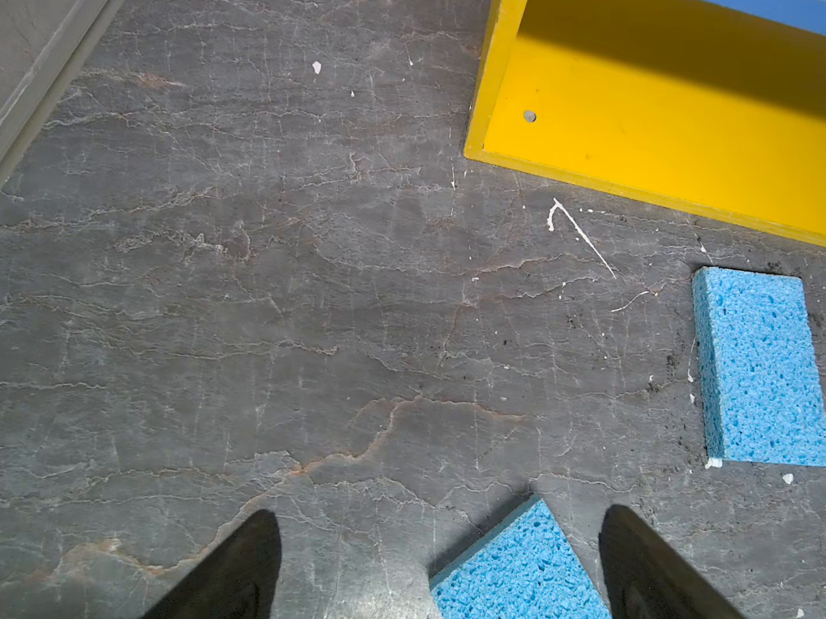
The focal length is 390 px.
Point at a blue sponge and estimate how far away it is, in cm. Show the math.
Location: (762, 394)
Opposite edges: (753, 273), (770, 462)
Apparent size = sqrt((770 - 753)^2 + (462 - 273)^2) = 190 px
Real size: about 11.9 cm
Distance = focal length * real size / apparent size = 390 * 11.9 / 190 = 24.4 cm
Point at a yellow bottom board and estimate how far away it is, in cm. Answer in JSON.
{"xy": [704, 110], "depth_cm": 30.8}
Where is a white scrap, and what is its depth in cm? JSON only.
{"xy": [556, 205], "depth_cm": 28.7}
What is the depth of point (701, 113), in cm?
30.7
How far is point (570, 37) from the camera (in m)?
0.31
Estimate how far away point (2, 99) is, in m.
0.30
